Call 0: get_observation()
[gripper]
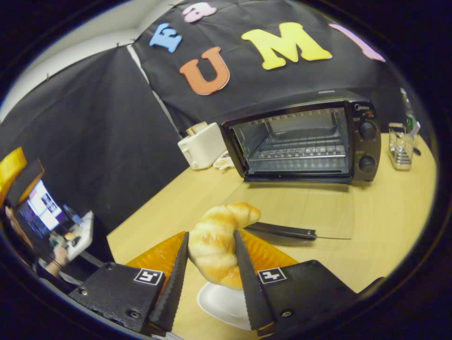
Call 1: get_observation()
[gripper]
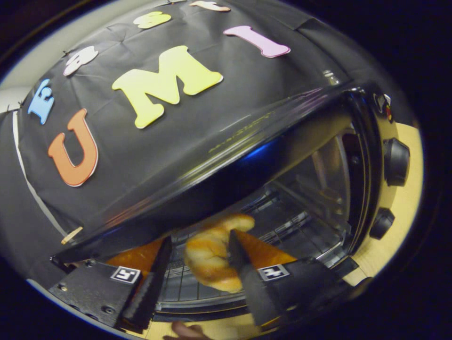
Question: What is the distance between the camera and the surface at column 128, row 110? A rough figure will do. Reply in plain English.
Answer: Close to 39 centimeters.

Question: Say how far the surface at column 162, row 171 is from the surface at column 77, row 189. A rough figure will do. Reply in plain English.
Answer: Approximately 37 centimeters.

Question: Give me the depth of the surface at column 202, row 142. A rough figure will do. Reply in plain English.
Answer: It's about 44 centimeters away.

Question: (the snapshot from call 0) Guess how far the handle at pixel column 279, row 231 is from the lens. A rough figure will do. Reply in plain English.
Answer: I'd estimate 21 centimeters.

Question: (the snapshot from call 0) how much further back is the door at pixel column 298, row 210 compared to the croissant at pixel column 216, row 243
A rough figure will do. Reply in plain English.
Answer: Around 19 centimeters, I think.

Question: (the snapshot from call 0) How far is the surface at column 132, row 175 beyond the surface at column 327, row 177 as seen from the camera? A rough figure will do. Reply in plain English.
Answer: 63 centimeters.

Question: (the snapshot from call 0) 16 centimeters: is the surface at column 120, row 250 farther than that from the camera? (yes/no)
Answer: yes

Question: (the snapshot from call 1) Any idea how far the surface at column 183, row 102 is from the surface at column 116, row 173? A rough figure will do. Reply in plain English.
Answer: It's about 34 centimeters.

